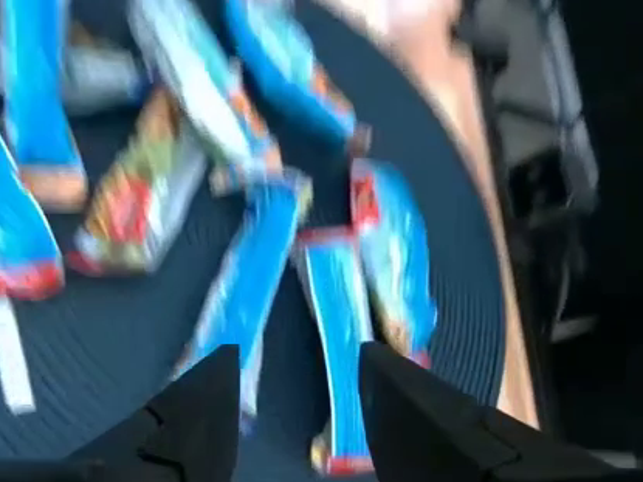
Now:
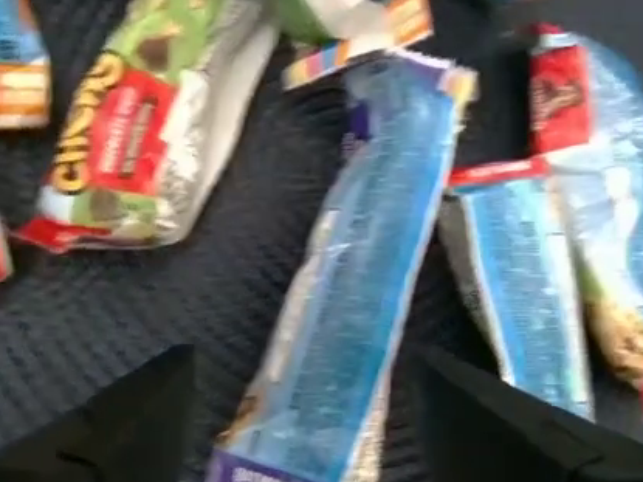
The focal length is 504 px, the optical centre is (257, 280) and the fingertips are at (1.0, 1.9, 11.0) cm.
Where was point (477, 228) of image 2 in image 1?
[313, 268]
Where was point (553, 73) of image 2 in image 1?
[360, 185]
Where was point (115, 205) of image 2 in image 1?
[123, 248]
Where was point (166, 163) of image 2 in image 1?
[149, 230]
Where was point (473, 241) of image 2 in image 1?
[310, 275]
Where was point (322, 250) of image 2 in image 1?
[225, 279]
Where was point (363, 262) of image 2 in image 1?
[247, 285]
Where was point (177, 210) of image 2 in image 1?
[153, 254]
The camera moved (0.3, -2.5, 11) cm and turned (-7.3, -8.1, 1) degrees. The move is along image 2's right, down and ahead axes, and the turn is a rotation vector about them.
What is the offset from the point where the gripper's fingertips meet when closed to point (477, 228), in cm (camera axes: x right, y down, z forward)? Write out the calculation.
Match in image 1: (313, 268)
Lens distortion: small
Without the rotation = (313, 268) rotated by (7.3, 8.1, -1) degrees = (387, 200)
Parallax in x = 387 - 477 = -90 px
Pixels from centre = 387 - 257 = 130 px
Depth = (focal length * move right - pixels from centre * move ahead) / parallax = (504 * 0.3 - 130 * 11) / (-90) = (151.2 - 1430) / (-90) = -1278.8 / (-90) = 14.2 cm
Right of the camera = (x - centre x) * depth / focal length = (477 - 257) * 14.2 / 504 = 6.2 cm
Down from the camera = (y - centre y) * depth / focal length = (228 - 280) * 14.2 / 504 = -1.5 cm
From the fingertips = (right, down, depth) - fingertips = (6.2, -1.5, 14.2) - (1.0, 1.9, 11.0) = (5.2, -3.4, 3.2) cm
Between the fingers? no
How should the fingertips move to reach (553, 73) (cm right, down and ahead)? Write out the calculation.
Match in image 1: (360, 185)
Lens distortion: small
Without the rotation = (360, 185) rotated by (7.3, 8.1, -1) degrees = (440, 108)
Parallax in x = 440 - 553 = -113 px
Pixels from centre = 440 - 257 = 183 px
Depth = (focal length * move right - pixels from centre * move ahead) / parallax = (504 * 0.3 - 183 * 11) / (-113) = (151.2 - 2013) / (-113) = -1861.8 / (-113) = 16.5 cm
Right of the camera ≈ 9.8 cm
Down from the camera ≈ -6.9 cm
From the fingertips = (right, down, depth) - fingertips = (9.8, -6.9, 16.5) - (1.0, 1.9, 11.0) = (8.8, -8.8, 5.5) cm
Between the fingers? no
